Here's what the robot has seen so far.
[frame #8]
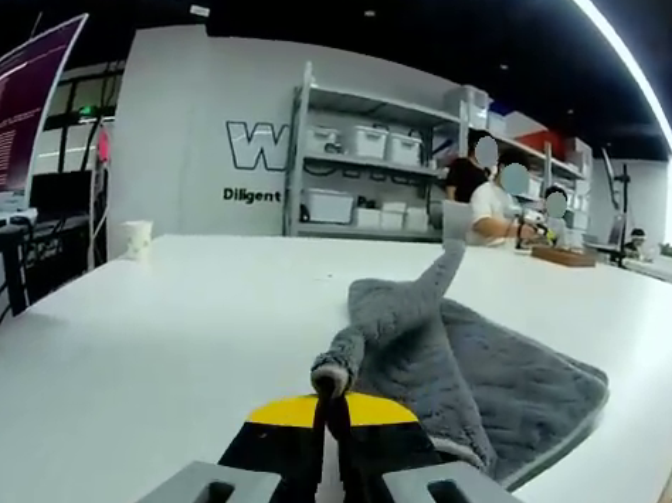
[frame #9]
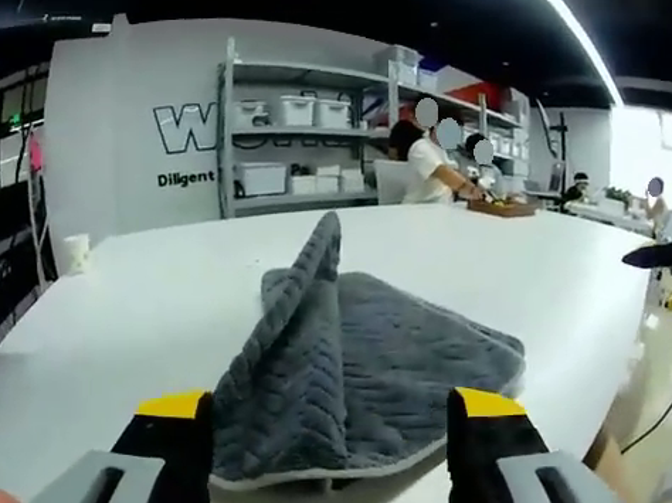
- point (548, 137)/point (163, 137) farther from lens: point (163, 137)
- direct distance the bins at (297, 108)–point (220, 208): 3.8 ft
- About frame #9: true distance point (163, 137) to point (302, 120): 4.1 ft
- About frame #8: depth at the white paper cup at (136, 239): 1.8 ft
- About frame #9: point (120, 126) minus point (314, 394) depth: 5.9 ft
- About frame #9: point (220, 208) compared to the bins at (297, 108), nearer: the bins at (297, 108)
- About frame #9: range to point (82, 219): 6.2 ft
